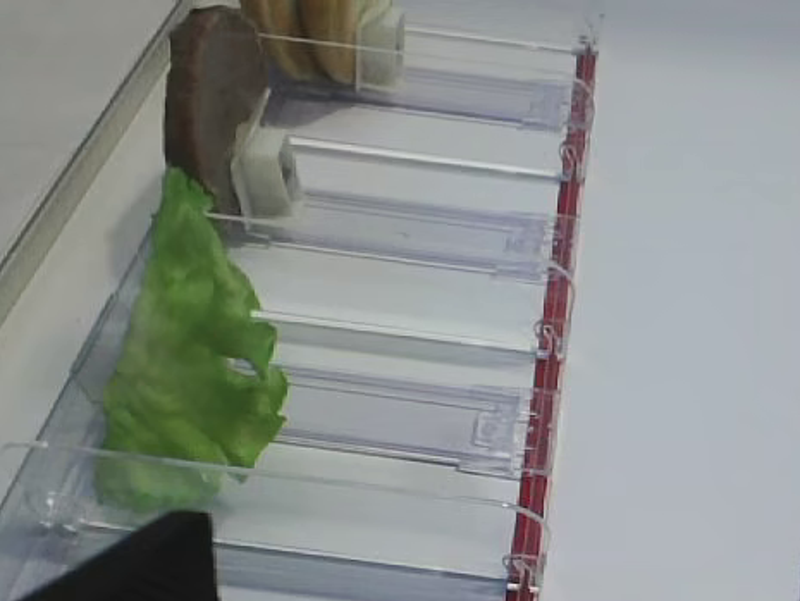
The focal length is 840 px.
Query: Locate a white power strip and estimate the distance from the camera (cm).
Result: I don't see a white power strip.
Query: Tool tip moves 12 cm along its heading. Still short of the red strip at (544, 433) afterwards? Return a boolean.
Result: true
